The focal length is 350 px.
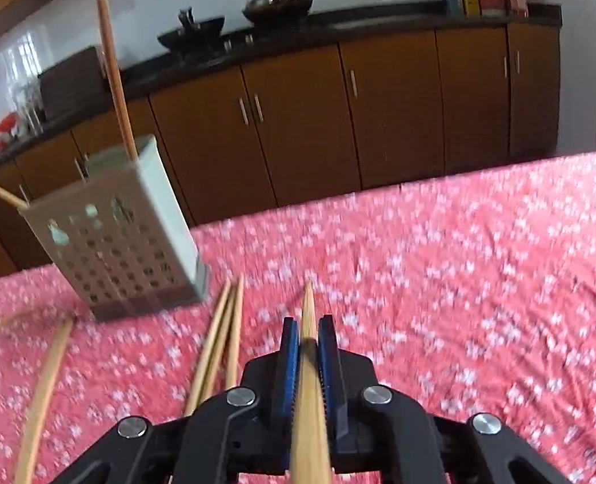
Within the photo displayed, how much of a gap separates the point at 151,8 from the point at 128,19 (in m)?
0.14

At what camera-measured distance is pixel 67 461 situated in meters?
0.19

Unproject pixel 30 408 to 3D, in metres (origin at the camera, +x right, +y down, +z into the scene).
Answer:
(-0.252, 0.156, 0.232)

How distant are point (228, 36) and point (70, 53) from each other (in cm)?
99.5

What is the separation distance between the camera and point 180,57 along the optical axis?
1.39m

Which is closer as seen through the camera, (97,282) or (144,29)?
(97,282)

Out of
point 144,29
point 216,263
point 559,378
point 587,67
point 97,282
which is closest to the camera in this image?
point 559,378

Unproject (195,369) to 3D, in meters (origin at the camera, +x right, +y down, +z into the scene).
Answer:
(-0.080, 0.099, 0.253)

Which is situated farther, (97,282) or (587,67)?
(587,67)

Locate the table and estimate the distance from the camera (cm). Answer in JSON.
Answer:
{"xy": [537, 269], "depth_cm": 25.6}

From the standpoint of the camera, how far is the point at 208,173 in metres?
1.42

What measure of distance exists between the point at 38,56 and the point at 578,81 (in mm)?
2921

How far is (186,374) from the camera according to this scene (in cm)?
24.9

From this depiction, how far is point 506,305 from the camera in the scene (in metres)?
0.24

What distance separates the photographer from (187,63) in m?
1.30

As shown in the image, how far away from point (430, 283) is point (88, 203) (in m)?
0.28

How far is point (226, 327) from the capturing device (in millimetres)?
277

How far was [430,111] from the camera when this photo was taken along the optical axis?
1372mm
